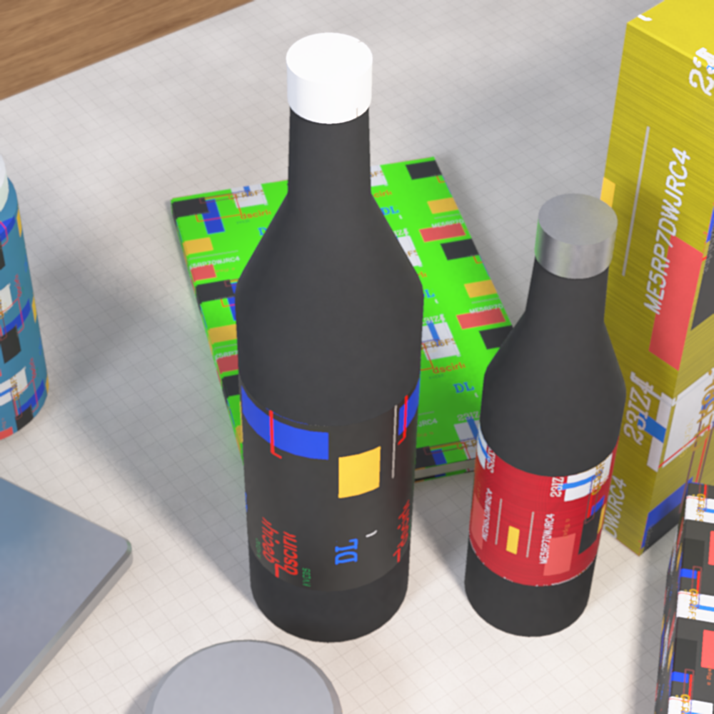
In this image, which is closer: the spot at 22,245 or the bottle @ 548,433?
The bottle @ 548,433 is in front.
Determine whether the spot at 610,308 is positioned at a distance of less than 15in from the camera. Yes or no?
No
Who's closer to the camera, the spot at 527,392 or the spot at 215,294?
The closer one is the spot at 527,392.
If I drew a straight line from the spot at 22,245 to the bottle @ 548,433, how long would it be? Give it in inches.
About 11.1in.
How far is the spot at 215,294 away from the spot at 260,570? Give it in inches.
The distance is about 8.3in.
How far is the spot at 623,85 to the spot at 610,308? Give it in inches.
About 4.5in apart.
